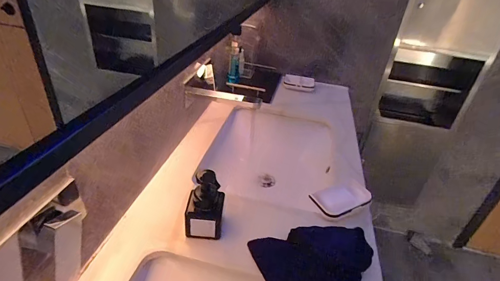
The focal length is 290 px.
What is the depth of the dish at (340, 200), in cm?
65.9
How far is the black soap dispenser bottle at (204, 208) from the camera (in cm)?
54.6
